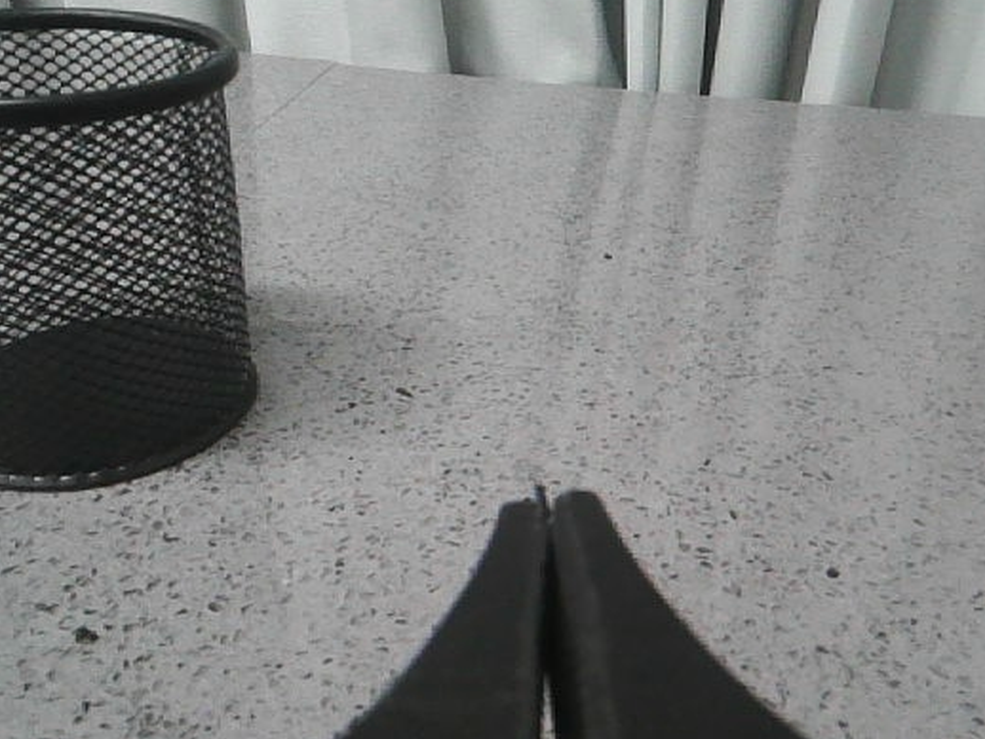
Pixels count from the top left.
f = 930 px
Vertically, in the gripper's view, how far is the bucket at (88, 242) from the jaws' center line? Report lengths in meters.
Up by 0.015 meters.
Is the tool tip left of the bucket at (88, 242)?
No.
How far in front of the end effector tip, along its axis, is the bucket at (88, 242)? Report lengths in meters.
~0.095 meters.
